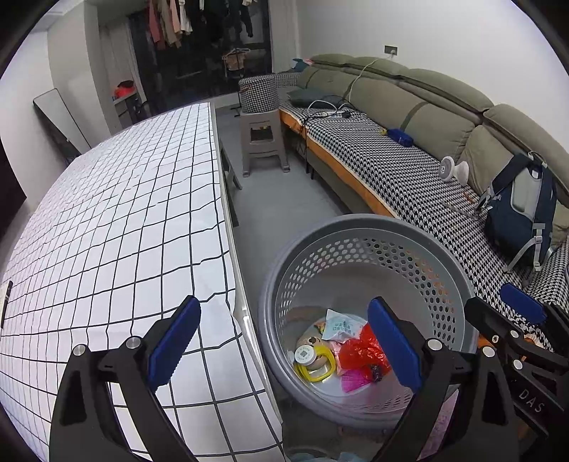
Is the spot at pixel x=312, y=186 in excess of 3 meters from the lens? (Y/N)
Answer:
N
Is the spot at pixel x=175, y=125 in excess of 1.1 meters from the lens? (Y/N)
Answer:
N
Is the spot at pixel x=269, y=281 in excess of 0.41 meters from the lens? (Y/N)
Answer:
N
